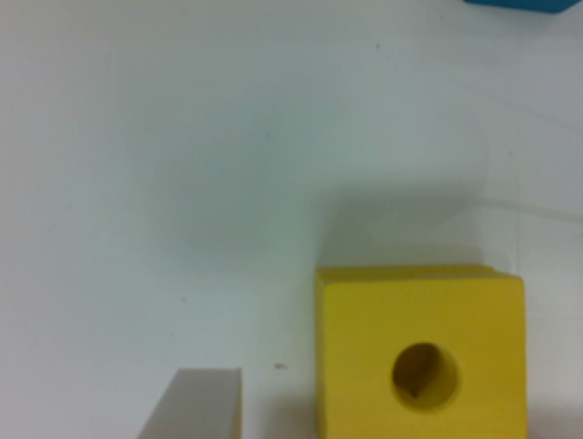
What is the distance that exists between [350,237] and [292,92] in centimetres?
4.6

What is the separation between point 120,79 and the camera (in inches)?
7.40

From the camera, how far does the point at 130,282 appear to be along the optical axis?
190mm

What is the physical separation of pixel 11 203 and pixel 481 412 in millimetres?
141

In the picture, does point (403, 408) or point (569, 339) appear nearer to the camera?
point (403, 408)

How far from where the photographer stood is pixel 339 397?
0.542 feet

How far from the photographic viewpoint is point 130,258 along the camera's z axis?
7.48 inches

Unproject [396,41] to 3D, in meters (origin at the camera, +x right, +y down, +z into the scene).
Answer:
(0.031, -0.052, 0.191)

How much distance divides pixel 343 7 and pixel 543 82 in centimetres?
6.2

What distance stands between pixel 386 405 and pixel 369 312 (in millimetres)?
24

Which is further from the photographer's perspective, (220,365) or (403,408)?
(220,365)

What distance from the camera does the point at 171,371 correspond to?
192mm

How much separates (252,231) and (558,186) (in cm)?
9.1

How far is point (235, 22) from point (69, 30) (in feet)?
0.16

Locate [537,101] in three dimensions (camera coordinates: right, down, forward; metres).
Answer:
(0.072, -0.034, 0.193)

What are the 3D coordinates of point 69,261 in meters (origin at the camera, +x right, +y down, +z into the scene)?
(-0.065, 0.012, 0.189)

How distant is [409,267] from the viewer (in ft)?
0.63

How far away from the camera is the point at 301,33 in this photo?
19.0 cm

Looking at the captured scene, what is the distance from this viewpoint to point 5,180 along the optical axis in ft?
0.62

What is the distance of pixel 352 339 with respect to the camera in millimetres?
165

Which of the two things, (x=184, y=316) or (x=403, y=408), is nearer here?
(x=403, y=408)
